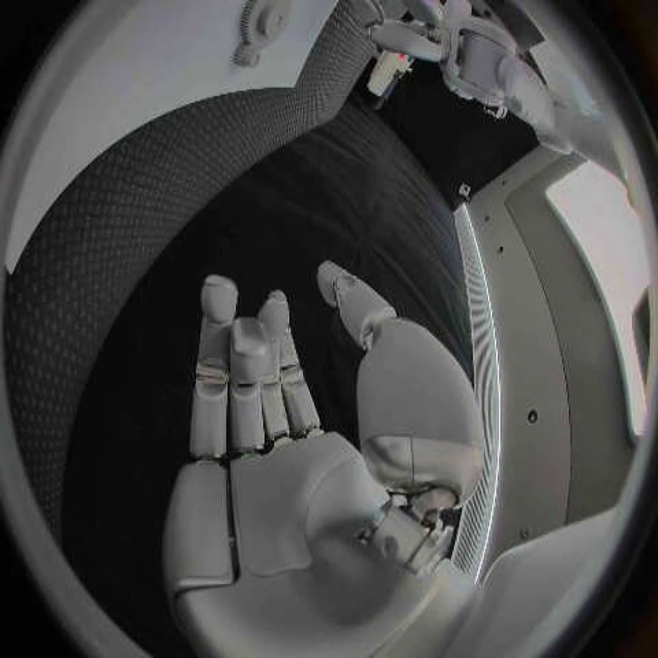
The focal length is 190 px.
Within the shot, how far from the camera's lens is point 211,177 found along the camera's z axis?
19.2 cm

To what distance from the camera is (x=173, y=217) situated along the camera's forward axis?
16.6 centimetres

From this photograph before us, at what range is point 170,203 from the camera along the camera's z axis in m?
0.15

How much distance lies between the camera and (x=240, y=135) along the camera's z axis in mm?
186

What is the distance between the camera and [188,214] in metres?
0.19

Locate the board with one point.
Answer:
(136, 82)

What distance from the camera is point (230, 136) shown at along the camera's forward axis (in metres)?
0.17

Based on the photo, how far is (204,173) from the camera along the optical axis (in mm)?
174
